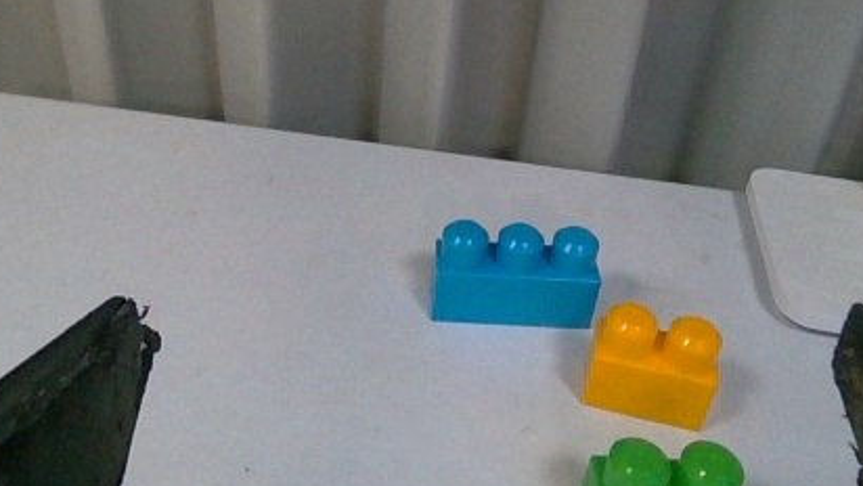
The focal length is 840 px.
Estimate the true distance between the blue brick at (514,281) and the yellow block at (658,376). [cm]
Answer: 9.7 centimetres.
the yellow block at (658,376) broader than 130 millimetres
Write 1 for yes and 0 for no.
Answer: 0
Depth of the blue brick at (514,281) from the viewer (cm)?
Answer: 48.9 centimetres.
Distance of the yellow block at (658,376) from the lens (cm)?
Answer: 43.3 centimetres.
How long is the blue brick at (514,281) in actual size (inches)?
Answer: 3.7 inches.
